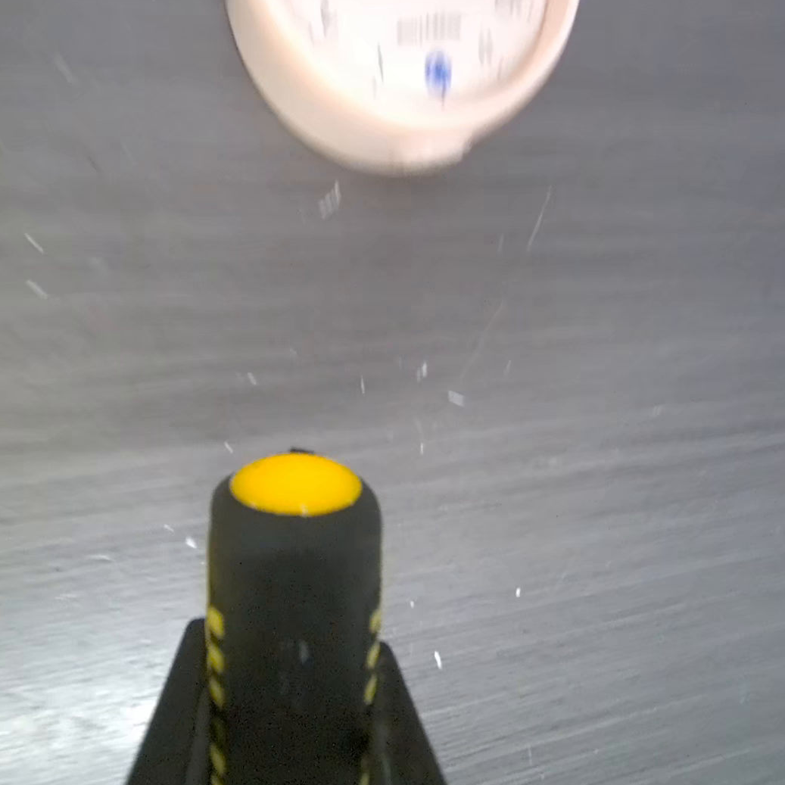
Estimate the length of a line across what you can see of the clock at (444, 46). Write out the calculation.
Actual span ≈ 10.7 cm
Edges: (237, 46), (564, 46)
Apparent span = 564 − 237 = 327 px
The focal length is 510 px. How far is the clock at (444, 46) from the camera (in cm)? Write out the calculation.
Distance from the camera = focal length × actual span / apparent span = 510 × 10.7 / 327 = 16.7 cm
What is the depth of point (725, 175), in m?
0.222
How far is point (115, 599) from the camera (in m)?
0.169
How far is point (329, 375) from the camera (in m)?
0.184
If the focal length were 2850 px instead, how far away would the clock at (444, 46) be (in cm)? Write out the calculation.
Distance from the camera = focal length × actual span / apparent span = 2850 × 10.7 / 327 = 93.3 cm
